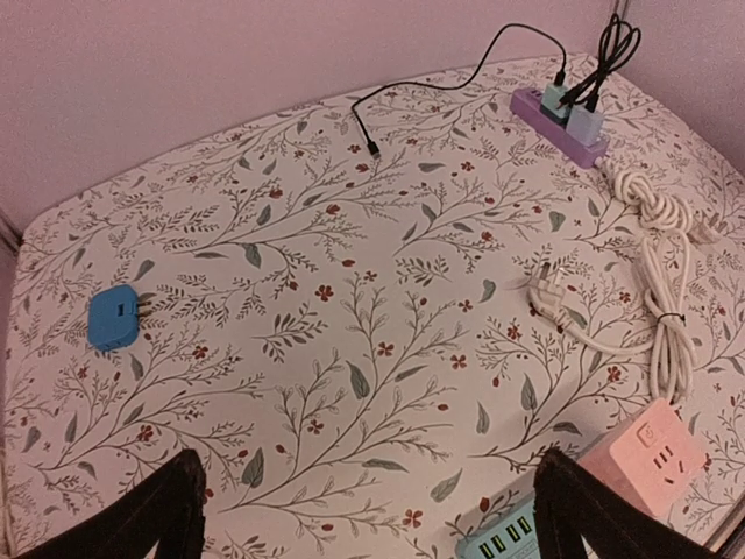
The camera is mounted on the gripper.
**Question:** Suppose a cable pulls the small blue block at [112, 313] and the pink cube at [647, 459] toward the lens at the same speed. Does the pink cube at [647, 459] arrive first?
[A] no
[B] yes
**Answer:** B

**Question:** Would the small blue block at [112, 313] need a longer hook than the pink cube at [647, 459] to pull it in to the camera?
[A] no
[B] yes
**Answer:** B

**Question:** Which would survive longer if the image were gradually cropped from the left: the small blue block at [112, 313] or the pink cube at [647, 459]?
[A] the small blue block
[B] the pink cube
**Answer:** B

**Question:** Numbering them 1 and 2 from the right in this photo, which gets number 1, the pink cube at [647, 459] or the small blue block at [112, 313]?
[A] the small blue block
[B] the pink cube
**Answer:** B

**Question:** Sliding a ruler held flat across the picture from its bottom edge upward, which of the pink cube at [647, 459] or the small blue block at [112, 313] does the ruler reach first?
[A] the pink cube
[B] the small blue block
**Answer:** A

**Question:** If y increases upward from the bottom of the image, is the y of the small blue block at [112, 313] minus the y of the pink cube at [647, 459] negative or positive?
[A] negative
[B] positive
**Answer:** B

